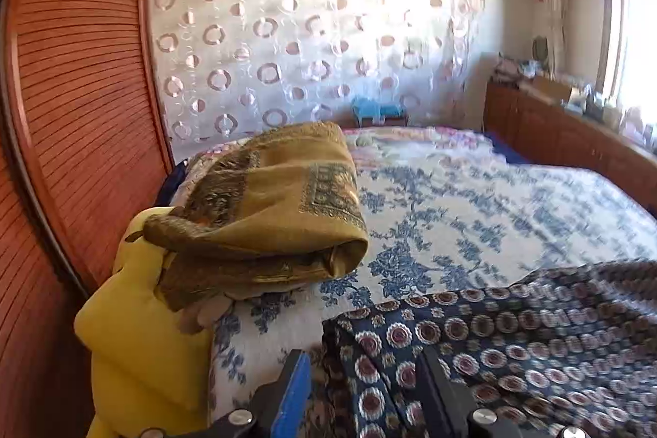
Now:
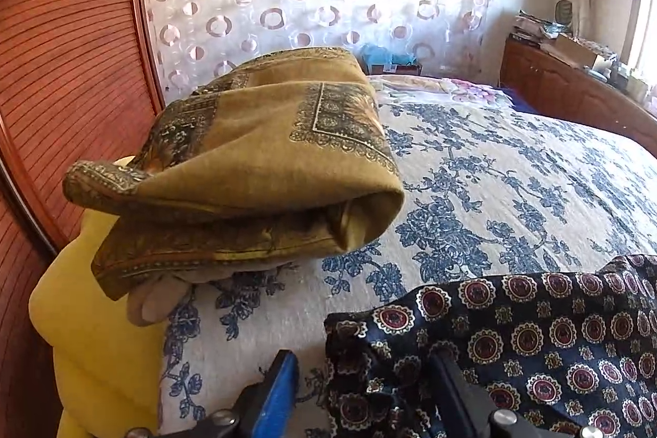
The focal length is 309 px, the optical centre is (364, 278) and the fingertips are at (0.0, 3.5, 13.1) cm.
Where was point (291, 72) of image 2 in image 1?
[293, 150]
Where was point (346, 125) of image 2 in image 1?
[332, 200]
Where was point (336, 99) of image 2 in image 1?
[325, 180]
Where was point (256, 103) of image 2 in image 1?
[273, 181]
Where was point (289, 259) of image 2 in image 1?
[299, 283]
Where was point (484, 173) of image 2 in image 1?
[437, 221]
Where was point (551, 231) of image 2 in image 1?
[485, 259]
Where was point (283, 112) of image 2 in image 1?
[293, 190]
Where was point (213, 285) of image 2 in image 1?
[247, 302]
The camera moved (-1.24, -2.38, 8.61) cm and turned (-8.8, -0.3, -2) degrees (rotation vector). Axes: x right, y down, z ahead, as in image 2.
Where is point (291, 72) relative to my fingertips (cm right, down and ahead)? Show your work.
Same point in image 1: (293, 150)
Lens distortion: too large to triangulate
Estimated depth ≈ 20.0 cm
Right of the camera ≈ -5.8 cm
Down from the camera ≈ -16.3 cm
From the fingertips = (right, down, depth) - fingertips = (-5.8, -16.3, 20.0) - (0.0, 3.5, 13.1) = (-5.8, -19.8, 6.9) cm
Would the fingertips close on that exact spot? no
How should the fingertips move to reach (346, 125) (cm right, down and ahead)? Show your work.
Same point in image 1: (332, 200)
Lens distortion: too large to triangulate
Estimated depth ≈ 13.8 cm
Right of the camera ≈ -0.9 cm
Down from the camera ≈ -7.5 cm
From the fingertips = (right, down, depth) - fingertips = (-0.9, -7.5, 13.8) - (0.0, 3.5, 13.1) = (-0.9, -11.0, 0.7) cm
Would the fingertips close on that exact spot? no
